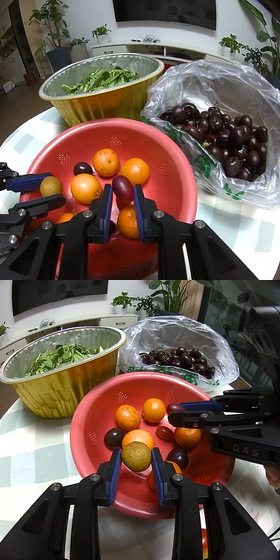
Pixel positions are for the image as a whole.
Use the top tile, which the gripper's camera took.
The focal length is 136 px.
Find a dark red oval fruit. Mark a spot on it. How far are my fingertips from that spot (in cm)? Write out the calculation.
Where the fingertips would meet: at (123, 191), depth ≈ 12.9 cm
Dark red oval fruit: at (122, 188), depth ≈ 11.5 cm
Ahead = object depth - fingertip depth = 11.5 - 12.9 = -1.4 cm
Right of the fingertips ≈ -0.1 cm
Down from the fingertips ≈ -0.6 cm
Total distance = sqrt(ahead^2 + right^2 + down^2) = sqrt((-1.4)^2 + (-0.1)^2 + (-0.6)^2) = 1.5 cm
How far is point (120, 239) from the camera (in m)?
0.136
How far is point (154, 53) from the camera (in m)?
1.396
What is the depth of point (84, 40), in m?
1.450
